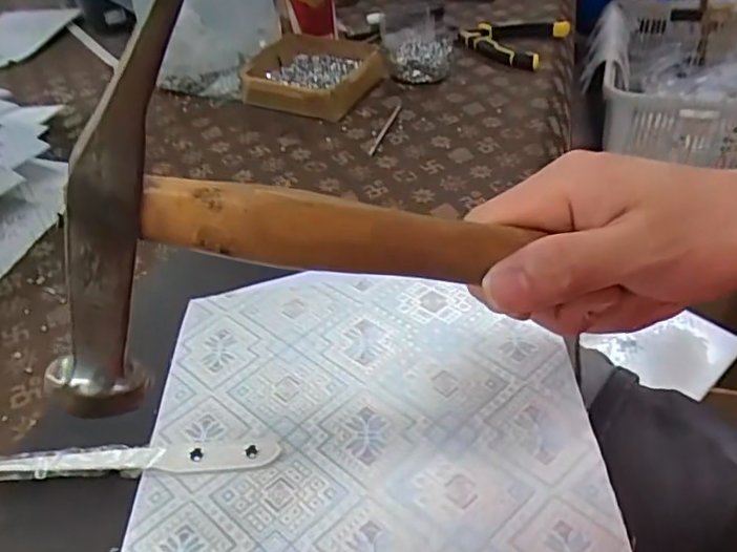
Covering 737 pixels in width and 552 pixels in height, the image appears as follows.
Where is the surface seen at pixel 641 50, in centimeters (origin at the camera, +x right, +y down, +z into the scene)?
(82.7, -68.1, 186.3)

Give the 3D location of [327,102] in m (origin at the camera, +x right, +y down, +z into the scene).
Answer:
(-0.044, -0.185, 0.655)

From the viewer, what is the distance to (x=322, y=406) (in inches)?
15.24

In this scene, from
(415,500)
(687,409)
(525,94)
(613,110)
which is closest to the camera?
(415,500)

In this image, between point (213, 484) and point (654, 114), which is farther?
point (654, 114)

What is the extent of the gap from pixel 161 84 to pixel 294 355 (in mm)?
466

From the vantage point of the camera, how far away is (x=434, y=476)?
1.140 ft

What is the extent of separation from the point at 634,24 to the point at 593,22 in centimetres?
14.2

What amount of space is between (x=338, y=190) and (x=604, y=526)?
364 millimetres

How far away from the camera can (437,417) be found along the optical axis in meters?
0.376

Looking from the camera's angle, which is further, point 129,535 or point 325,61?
point 325,61

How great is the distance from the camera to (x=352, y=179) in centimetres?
58.6

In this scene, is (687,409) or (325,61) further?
(325,61)

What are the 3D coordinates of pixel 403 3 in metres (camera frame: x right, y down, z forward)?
(0.049, -0.380, 0.859)

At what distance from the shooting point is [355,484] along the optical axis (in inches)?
13.69

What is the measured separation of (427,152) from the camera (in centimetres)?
61.1

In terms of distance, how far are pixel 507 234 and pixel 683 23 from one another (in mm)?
2056

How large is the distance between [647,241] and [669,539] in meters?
0.334

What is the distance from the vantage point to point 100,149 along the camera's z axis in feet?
0.535

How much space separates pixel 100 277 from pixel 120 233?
0.015 meters

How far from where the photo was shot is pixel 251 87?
0.670m

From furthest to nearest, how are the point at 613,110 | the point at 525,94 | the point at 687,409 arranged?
the point at 613,110 > the point at 525,94 > the point at 687,409

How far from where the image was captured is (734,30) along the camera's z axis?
1919 millimetres
